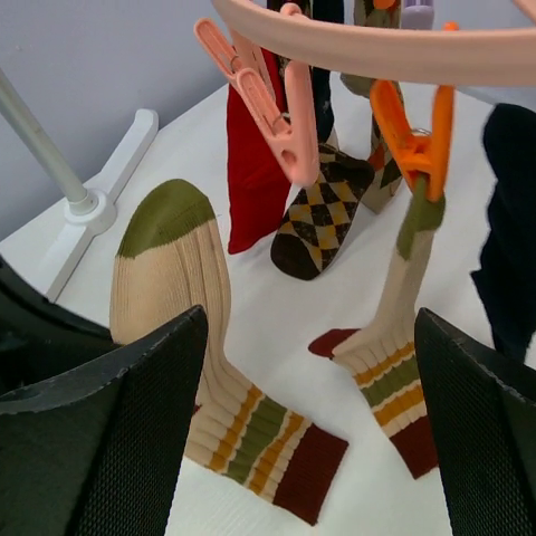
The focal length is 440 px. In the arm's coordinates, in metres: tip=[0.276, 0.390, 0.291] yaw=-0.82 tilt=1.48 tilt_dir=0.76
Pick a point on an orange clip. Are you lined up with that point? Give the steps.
Orange clip: at (411, 146)
Going straight down, the gripper lands at: (352, 469)
Offset right in the picture: about 0.043 m
Offset up in the picture: about 0.077 m
Picture right, in the arm's axes = (cos(yaw), sin(yaw)) = (cos(-0.82), sin(-0.82)) = (0.682, -0.731)
Picture up, in the arm's axes = (-sin(yaw), cos(yaw)) = (0.731, 0.682)
Move = offset right * picture right + offset up * picture up = 0.043 * (0.682, -0.731) + 0.077 * (0.731, 0.682) = (0.086, 0.021) m
New position = tip + move = (0.276, 0.390) + (0.086, 0.021) = (0.362, 0.411) m
Length of the move = sqrt(0.086^2 + 0.021^2) = 0.089 m
Lined up (within 0.02 m)? 0.089 >= 0.02, so no
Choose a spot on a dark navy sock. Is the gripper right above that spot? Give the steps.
Dark navy sock: at (534, 223)
Going straight down, the gripper lands at: (352, 469)
Offset right in the picture: about 0.096 m
Offset up in the picture: about 0.056 m
Picture right, in the arm's axes = (cos(yaw), sin(yaw)) = (cos(-0.82), sin(-0.82)) = (0.682, -0.731)
Picture up, in the arm's axes = (-sin(yaw), cos(yaw)) = (0.731, 0.682)
Move = offset right * picture right + offset up * picture up = 0.096 * (0.682, -0.731) + 0.056 * (0.731, 0.682) = (0.106, -0.032) m
New position = tip + move = (0.276, 0.390) + (0.106, -0.032) = (0.382, 0.358) m
Length of the move = sqrt(0.106^2 + (-0.032)^2) = 0.111 m
Lined up (within 0.02 m)? 0.111 >= 0.02, so no
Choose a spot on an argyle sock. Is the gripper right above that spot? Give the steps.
Argyle sock: at (322, 218)
Going straight down, the gripper lands at: (352, 469)
Offset right in the picture: about -0.021 m
Offset up in the picture: about 0.245 m
Picture right, in the arm's axes = (cos(yaw), sin(yaw)) = (cos(-0.82), sin(-0.82)) = (0.682, -0.731)
Picture up, in the arm's axes = (-sin(yaw), cos(yaw)) = (0.731, 0.682)
Move = offset right * picture right + offset up * picture up = -0.021 * (0.682, -0.731) + 0.245 * (0.731, 0.682) = (0.165, 0.182) m
New position = tip + move = (0.276, 0.390) + (0.165, 0.182) = (0.441, 0.572) m
Length of the move = sqrt(0.165^2 + 0.182^2) = 0.246 m
Lined up (within 0.02 m)? 0.246 >= 0.02, so no
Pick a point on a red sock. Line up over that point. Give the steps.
Red sock: at (251, 168)
Going straight down, the gripper lands at: (352, 469)
Offset right in the picture: about -0.067 m
Offset up in the picture: about 0.206 m
Picture right, in the arm's axes = (cos(yaw), sin(yaw)) = (cos(-0.82), sin(-0.82)) = (0.682, -0.731)
Picture up, in the arm's axes = (-sin(yaw), cos(yaw)) = (0.731, 0.682)
Move = offset right * picture right + offset up * picture up = -0.067 * (0.682, -0.731) + 0.206 * (0.731, 0.682) = (0.105, 0.189) m
New position = tip + move = (0.276, 0.390) + (0.105, 0.189) = (0.381, 0.579) m
Length of the move = sqrt(0.105^2 + 0.189^2) = 0.216 m
Lined up before moving (within 0.02 m)? 0.216 >= 0.02, so no
